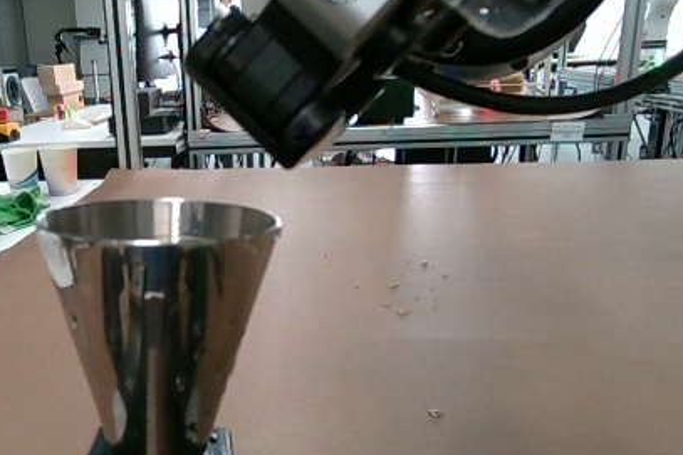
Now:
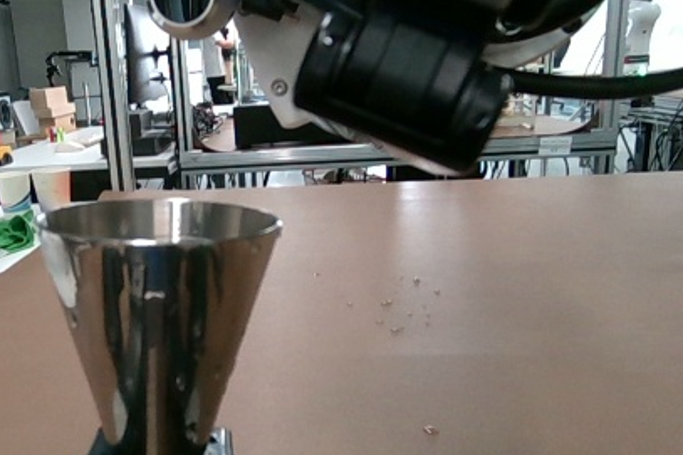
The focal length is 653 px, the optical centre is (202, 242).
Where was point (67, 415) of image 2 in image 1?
[72, 391]
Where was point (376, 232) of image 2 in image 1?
[385, 215]
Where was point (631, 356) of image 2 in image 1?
[640, 344]
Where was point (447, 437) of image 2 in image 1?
[452, 420]
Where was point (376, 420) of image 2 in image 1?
[381, 402]
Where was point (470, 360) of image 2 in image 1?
[477, 344]
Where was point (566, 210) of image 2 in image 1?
[577, 196]
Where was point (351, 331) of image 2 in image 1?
[357, 313]
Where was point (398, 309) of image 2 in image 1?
[405, 292]
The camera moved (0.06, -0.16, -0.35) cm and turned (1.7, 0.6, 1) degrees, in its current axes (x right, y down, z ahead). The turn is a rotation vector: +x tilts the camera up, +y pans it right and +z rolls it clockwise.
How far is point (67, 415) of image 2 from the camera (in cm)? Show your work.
Match in image 1: (72, 391)
Lens distortion: small
With the camera's turn undone = (72, 391) rotated by (-1.7, -0.6, -1) degrees = (67, 414)
Disparity in y = 414 - 415 = -1 px, too small to triangulate
Estimated depth ≈ 48.0 cm
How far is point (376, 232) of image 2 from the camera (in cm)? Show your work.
Match in image 1: (385, 215)
Lens distortion: small
With the camera's turn undone = (385, 215) rotated by (-1.7, -0.6, -1) degrees = (377, 231)
Disparity in x = 377 - 376 = 1 px, too small to triangulate
Estimated depth ≈ 90.1 cm
